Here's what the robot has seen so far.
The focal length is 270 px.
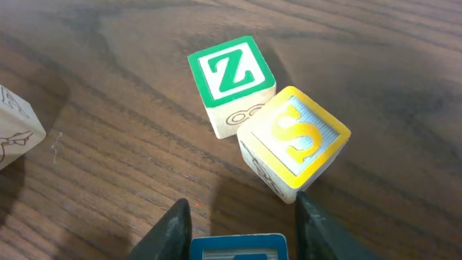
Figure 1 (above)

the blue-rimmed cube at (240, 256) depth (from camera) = 8.1 cm.
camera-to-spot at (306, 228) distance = 8.0 cm.
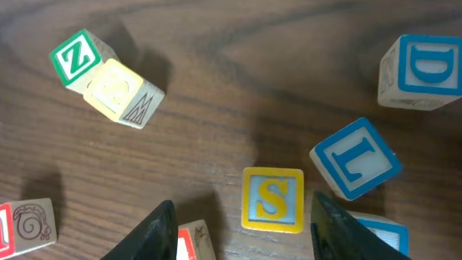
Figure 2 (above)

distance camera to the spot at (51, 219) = 18.6 cm.
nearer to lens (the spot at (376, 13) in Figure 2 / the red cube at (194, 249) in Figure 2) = The red cube at (194, 249) in Figure 2.
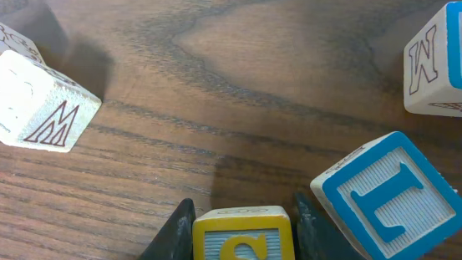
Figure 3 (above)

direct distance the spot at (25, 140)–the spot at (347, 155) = 12.4 cm.
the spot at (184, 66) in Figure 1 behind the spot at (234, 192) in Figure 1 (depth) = 3.3 cm.
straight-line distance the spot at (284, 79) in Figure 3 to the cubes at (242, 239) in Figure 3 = 7.0 cm.
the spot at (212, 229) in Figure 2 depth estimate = 16.6 cm.
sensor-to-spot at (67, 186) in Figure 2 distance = 19.1 cm.
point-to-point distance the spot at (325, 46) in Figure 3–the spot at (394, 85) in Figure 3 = 3.3 cm.
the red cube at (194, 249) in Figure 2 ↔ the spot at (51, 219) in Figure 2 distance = 11.4 cm.
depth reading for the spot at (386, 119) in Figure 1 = 12.6 cm.
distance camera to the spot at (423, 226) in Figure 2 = 14.4 cm.
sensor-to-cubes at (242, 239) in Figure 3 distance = 7.9 cm.
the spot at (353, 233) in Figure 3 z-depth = 7.6 cm.
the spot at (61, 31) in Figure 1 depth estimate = 17.7 cm.
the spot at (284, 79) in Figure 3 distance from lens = 11.9 cm.
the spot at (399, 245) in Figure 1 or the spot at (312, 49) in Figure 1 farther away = The spot at (312, 49) in Figure 1.
